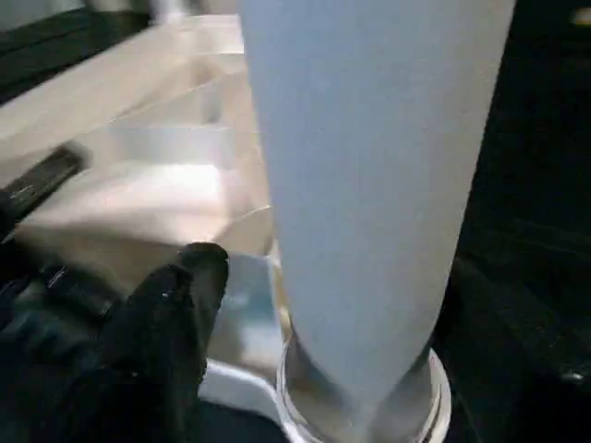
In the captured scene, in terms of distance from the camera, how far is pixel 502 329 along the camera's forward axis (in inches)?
2.65

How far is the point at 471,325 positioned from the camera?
2.99 inches

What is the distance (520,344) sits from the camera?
63mm

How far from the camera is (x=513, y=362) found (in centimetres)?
6.4

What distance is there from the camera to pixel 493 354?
7.0 cm

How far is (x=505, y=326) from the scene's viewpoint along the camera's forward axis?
2.63 inches

